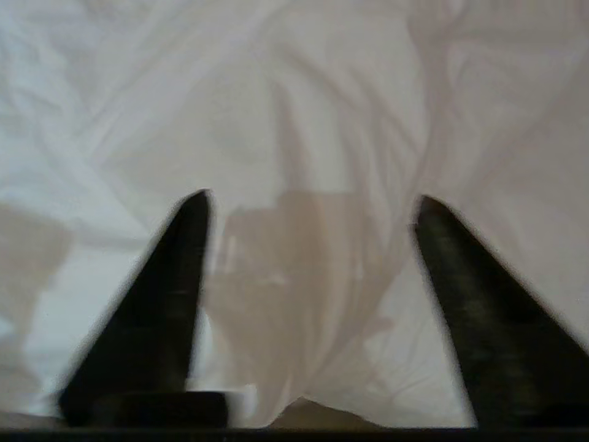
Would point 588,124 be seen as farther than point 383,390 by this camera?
Yes

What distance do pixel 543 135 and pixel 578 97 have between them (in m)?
0.11

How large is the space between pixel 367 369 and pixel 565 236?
0.27m

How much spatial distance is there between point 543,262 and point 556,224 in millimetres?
55

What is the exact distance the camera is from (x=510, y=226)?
426mm

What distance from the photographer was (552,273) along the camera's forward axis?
1.362 feet

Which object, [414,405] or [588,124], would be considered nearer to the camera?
[414,405]

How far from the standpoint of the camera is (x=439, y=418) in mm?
369

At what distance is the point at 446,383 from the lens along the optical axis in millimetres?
369

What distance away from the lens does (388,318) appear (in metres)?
0.37

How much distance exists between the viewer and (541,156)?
1.589 ft

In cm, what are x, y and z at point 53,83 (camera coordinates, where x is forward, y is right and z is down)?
(27.9, -17.3, -9.8)

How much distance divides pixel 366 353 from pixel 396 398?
0.05m

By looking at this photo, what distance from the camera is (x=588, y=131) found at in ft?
1.72

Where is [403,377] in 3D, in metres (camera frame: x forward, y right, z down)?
(0.364, 0.099, 0.143)

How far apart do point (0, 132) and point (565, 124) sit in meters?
0.62

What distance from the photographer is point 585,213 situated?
459 millimetres

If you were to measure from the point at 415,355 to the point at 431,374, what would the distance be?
0.077 feet

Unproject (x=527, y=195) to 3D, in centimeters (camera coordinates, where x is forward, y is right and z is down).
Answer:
(45.2, 26.3, -2.9)

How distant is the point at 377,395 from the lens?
0.36 meters
